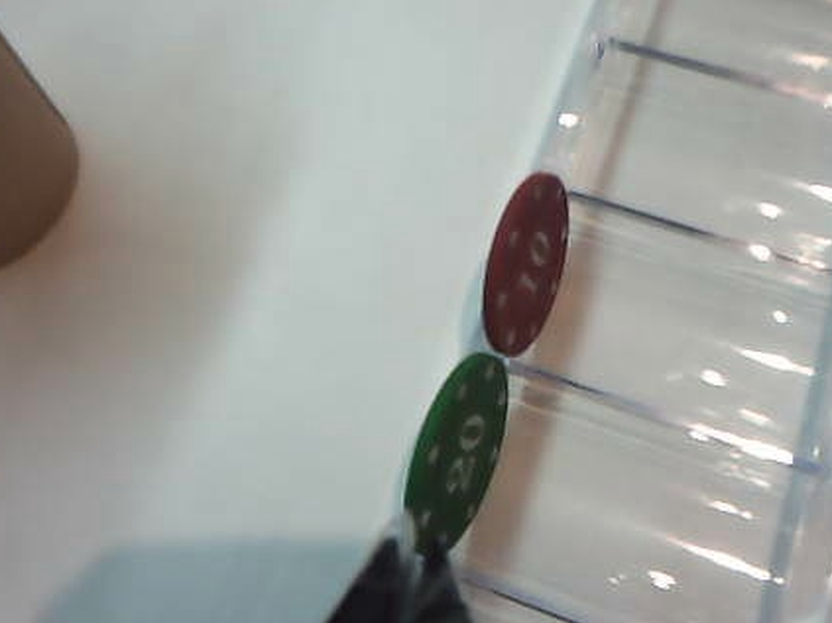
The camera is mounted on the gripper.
Compute the lateral displacement of the green chip at (463, 431) from the center of the fingertips. Report lengths in inches. Just the number. Count right as positive.

0.1

State whether the red chip at (528, 246) appears left or right of the gripper.

right

Is the gripper going to be short of the red chip at (528, 246) even after moving 6 inches in the direction it points? Answer yes or no.

no

